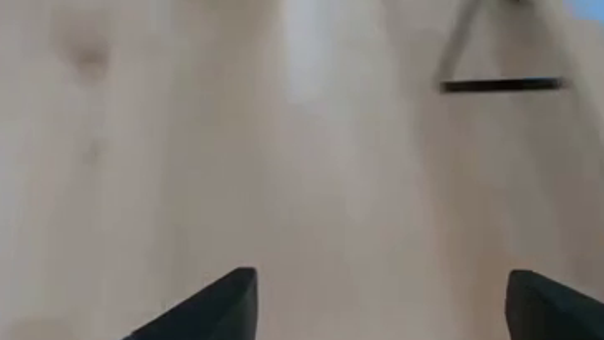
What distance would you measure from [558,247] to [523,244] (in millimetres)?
27

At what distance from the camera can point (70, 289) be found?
13.46 inches

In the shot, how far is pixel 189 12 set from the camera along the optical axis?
486 millimetres

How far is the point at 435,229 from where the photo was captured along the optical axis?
1.249 ft

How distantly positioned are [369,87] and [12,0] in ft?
1.029

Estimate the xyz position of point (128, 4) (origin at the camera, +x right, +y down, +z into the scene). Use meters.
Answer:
(-0.151, -0.144, 0.487)

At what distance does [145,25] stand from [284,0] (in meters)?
0.125

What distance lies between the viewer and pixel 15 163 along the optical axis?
39.1 cm

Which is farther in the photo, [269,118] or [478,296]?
[269,118]

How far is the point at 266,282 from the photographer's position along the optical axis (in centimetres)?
35.1

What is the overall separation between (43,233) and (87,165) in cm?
5.8

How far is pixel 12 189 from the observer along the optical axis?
379 mm

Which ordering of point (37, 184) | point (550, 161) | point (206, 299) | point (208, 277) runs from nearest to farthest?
point (206, 299) → point (208, 277) → point (37, 184) → point (550, 161)

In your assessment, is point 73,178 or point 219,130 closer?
point 73,178

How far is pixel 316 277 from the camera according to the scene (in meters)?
0.355

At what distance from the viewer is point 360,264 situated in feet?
1.188

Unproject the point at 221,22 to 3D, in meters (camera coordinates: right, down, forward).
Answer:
(-0.069, -0.128, 0.482)

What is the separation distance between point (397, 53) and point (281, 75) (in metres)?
0.107

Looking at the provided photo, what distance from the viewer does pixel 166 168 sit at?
15.58 inches

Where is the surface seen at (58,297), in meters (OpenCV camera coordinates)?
(-0.152, 0.081, 0.339)

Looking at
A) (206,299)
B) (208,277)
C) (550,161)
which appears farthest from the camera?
(550,161)

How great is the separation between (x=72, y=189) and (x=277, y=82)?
0.178 metres

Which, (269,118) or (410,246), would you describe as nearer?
(410,246)
